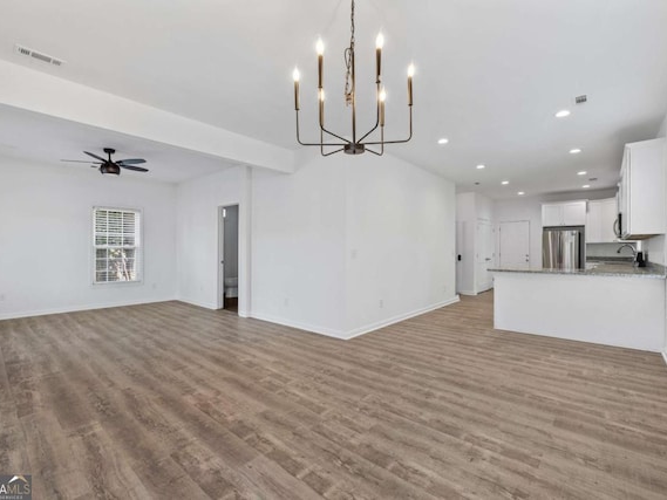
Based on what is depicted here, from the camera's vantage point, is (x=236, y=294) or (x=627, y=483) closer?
(x=627, y=483)

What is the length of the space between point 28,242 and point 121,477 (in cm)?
627

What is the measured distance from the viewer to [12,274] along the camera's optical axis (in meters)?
5.76

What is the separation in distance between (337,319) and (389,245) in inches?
62.4

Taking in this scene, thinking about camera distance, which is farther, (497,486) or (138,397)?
(138,397)

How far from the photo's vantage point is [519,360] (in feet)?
11.9

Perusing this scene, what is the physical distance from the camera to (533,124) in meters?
4.03

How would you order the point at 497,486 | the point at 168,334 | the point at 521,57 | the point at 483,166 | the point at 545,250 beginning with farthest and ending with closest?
the point at 545,250 > the point at 483,166 > the point at 168,334 > the point at 521,57 > the point at 497,486

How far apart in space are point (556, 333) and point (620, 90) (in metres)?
3.09

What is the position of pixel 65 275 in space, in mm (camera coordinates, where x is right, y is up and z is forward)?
(-5360, -515, 6352)

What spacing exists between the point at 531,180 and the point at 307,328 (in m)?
6.04

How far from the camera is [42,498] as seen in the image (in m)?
1.65

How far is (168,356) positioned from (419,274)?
4.37 metres

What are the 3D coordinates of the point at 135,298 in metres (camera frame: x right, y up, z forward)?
(-4.53, -1.10, 7.27)

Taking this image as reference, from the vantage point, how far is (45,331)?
192 inches

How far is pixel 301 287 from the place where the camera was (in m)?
5.04

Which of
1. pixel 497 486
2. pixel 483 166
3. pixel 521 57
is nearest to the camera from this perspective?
pixel 497 486

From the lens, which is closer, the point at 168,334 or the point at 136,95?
the point at 136,95

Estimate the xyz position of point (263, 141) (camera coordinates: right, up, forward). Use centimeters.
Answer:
(-103, 159, 467)

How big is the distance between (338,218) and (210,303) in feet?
12.7

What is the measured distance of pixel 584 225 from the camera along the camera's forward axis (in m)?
7.64

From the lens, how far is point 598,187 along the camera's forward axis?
812cm

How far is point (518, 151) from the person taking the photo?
5.10 meters
